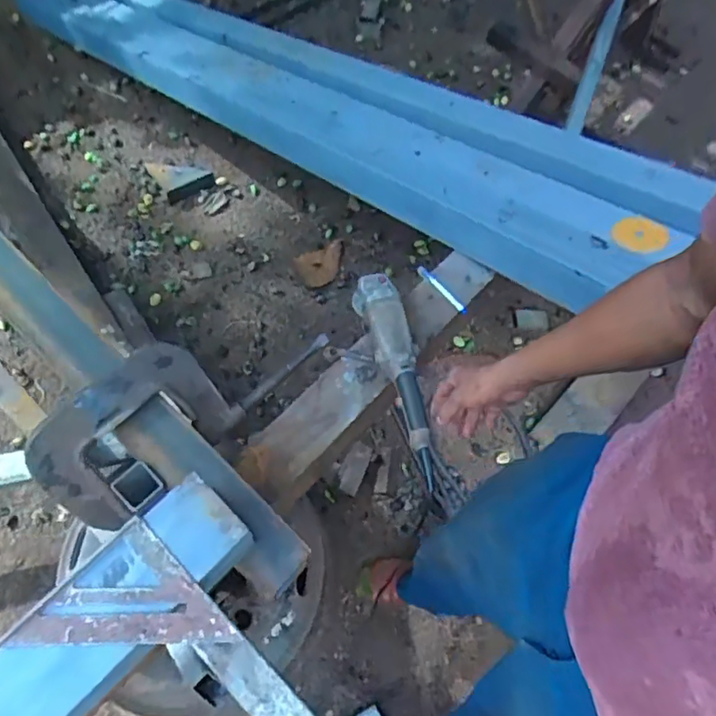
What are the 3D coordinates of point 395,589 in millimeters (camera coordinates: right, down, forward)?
(81, 500, 1288)

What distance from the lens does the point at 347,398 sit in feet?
3.34

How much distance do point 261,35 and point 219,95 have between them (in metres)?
0.37

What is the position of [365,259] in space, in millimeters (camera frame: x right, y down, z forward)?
(23, -293, 1712)

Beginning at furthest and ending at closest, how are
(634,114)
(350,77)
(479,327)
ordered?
(634,114), (479,327), (350,77)

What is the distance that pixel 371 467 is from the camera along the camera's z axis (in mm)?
1425

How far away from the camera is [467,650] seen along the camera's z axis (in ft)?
4.19

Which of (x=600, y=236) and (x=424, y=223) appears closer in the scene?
(x=600, y=236)

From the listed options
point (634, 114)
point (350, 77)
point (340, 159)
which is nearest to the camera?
point (340, 159)

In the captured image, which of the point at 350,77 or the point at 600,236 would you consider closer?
the point at 600,236

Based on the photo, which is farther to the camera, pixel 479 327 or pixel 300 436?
pixel 479 327

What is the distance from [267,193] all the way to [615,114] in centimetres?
137.5

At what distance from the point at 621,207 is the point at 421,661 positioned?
39.73 inches

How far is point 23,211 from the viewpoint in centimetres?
156.0

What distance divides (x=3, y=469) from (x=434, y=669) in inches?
37.85

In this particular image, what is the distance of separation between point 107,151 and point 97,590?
1.66 meters

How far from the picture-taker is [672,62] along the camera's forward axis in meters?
2.40

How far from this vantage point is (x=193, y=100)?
1.67m

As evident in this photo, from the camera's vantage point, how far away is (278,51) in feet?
5.39

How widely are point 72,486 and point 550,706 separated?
1.980 feet

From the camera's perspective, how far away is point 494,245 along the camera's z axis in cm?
114.7

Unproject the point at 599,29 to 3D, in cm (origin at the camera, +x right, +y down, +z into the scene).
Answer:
(65.5, -89.3, 156.4)

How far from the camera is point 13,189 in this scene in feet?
5.23
